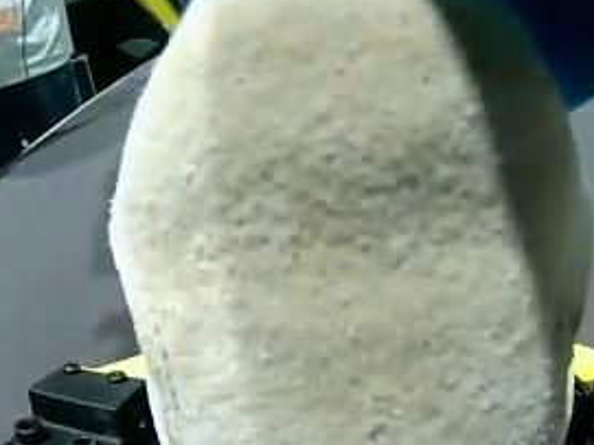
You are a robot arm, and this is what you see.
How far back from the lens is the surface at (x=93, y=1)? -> about 225.3 centimetres
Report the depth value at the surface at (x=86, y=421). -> about 7.2 centimetres
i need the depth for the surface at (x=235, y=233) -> about 5.2 centimetres
